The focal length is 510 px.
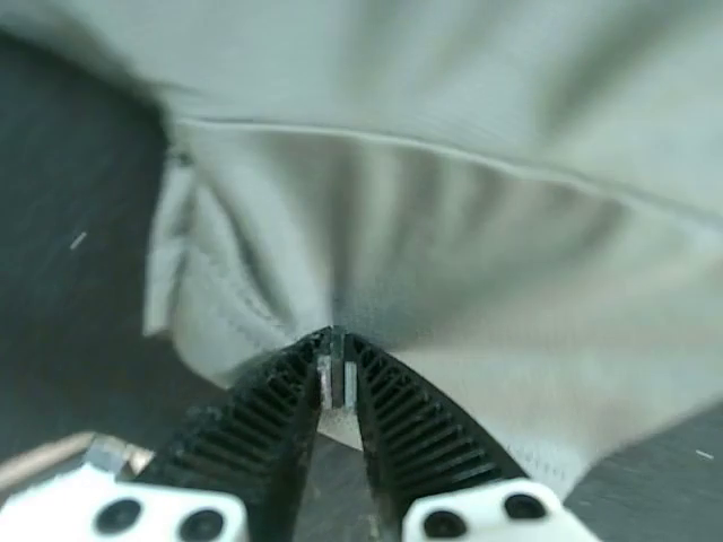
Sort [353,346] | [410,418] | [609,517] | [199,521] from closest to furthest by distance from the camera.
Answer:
1. [199,521]
2. [410,418]
3. [353,346]
4. [609,517]

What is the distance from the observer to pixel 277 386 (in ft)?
0.358

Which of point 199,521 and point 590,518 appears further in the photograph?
point 590,518

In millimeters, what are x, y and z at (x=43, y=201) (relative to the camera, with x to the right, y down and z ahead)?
(-75, -15, 123)

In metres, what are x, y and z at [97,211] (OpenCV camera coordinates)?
(-0.063, -0.013, 0.126)

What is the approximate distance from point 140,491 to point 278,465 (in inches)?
0.87

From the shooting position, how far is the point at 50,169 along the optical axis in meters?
0.121

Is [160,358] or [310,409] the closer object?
[310,409]

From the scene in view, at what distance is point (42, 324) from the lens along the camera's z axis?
0.142 metres

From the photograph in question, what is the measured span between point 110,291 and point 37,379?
4.3 cm

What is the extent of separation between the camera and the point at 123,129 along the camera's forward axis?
11.8 centimetres

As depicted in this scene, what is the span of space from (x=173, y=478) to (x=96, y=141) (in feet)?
0.255

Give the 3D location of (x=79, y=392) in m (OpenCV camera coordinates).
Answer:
(-0.083, 0.038, 0.154)

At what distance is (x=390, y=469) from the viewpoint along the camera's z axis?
0.289ft

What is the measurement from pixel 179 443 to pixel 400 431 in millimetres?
40

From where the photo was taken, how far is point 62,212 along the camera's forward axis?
4.93 inches

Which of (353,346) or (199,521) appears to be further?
(353,346)

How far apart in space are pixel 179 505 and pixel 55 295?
0.278ft

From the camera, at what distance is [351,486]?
0.540 feet

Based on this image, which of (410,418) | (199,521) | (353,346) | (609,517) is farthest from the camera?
(609,517)

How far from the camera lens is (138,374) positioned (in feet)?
0.490

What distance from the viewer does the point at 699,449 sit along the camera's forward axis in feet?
0.478

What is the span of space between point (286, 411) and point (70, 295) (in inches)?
2.92
